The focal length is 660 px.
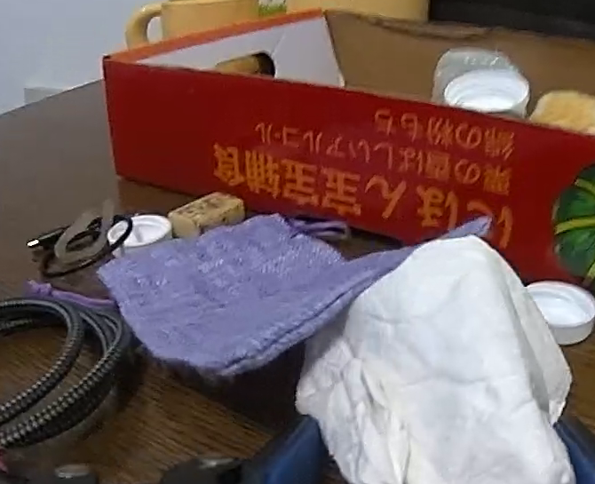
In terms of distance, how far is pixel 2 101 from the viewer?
1.471 m

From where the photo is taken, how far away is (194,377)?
0.717 feet

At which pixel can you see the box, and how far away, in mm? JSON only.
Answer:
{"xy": [418, 176], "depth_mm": 264}

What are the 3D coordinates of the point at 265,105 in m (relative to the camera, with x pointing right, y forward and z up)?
(-0.015, 0.295, 0.061)

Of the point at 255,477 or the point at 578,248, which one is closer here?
the point at 255,477

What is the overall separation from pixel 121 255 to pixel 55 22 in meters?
1.150

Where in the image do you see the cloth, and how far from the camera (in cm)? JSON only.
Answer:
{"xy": [232, 291], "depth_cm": 24.7}

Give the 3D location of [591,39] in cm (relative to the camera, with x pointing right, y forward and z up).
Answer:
(27.8, 57.7, 20.3)

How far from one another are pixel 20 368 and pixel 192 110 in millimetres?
155

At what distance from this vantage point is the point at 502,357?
120 millimetres

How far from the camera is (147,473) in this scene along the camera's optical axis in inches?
7.08

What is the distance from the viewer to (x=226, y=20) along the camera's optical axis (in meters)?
0.585

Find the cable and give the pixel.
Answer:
(19,371)

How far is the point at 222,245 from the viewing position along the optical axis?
0.281 m

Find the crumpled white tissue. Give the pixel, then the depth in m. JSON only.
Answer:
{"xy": [445, 407], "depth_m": 0.119}

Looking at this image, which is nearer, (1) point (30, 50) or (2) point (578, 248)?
(2) point (578, 248)

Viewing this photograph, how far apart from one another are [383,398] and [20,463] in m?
0.123

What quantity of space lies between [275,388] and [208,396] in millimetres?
22

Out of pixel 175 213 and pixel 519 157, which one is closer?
pixel 519 157

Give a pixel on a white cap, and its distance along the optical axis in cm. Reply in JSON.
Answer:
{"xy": [565, 309], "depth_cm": 22.4}

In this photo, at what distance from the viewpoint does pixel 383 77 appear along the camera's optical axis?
508 mm

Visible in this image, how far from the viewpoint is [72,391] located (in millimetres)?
187
